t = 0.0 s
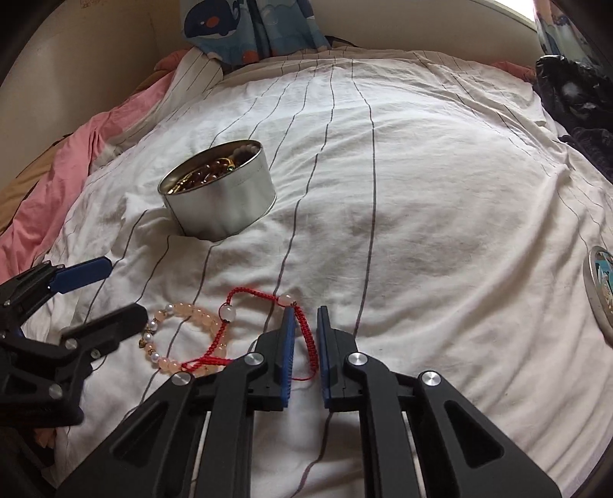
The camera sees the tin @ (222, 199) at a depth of 0.16 m.
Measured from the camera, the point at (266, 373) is 0.08 m away.
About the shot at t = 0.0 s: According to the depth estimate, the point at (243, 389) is 0.06 m from the camera.
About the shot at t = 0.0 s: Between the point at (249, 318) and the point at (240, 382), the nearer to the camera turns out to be the point at (240, 382).
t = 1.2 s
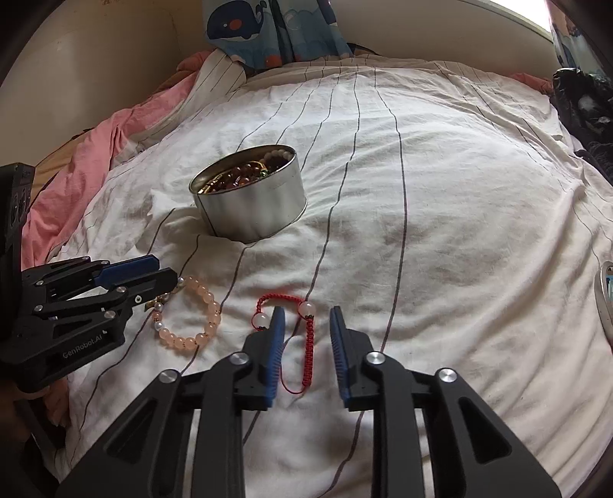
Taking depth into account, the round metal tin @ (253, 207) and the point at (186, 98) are 0.62 m apart.
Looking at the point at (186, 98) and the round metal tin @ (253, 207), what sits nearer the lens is the round metal tin @ (253, 207).
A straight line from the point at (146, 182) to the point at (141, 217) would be 0.10 m long.
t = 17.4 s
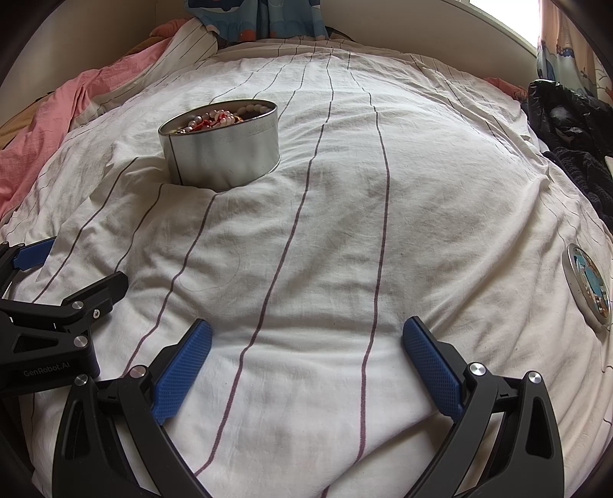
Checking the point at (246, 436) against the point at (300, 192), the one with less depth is the point at (246, 436).
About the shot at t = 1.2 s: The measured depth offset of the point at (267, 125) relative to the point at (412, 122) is 0.07 m.
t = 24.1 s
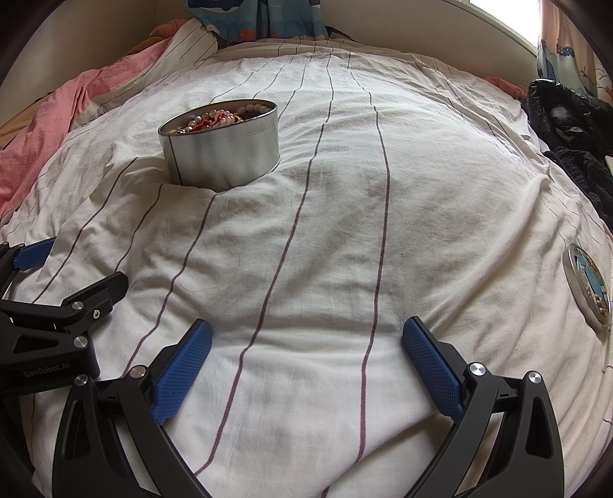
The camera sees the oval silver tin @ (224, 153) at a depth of 0.14 m.
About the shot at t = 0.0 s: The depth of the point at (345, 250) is 0.14 m.
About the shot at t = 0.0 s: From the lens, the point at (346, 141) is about 0.22 m away.
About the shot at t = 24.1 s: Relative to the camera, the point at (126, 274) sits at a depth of 0.12 m.
